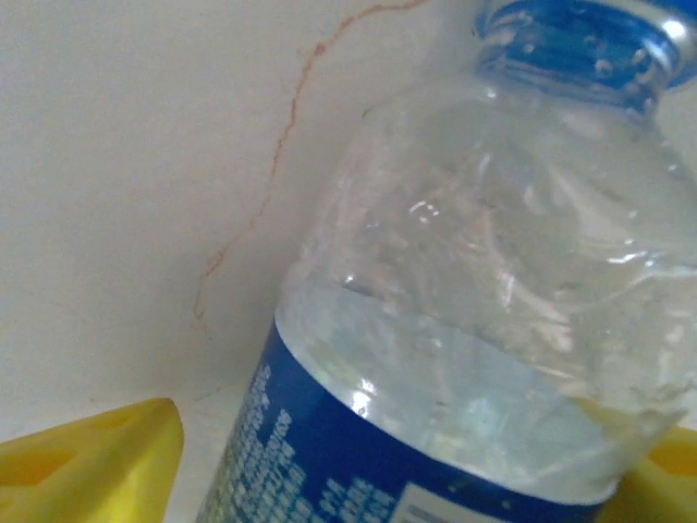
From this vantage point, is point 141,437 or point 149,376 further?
point 149,376

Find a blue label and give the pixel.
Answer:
[359,445]

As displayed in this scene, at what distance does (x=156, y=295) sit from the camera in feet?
0.314

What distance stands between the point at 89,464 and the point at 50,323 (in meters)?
0.046

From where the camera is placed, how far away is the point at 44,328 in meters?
0.097

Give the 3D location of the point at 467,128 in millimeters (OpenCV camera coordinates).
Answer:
(24, -26, 85)

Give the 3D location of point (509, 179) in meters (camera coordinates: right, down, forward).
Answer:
(0.032, -0.016, 0.086)

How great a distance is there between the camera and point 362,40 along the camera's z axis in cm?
8.3

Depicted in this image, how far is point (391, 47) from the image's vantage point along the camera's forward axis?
8.3 cm

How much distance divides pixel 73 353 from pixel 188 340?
2.8 centimetres

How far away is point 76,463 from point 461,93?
0.093m

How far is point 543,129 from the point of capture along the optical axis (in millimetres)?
85

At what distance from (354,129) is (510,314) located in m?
0.050

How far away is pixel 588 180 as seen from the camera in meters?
0.087

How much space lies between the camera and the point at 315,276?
0.090m

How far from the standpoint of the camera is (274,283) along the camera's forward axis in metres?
0.095
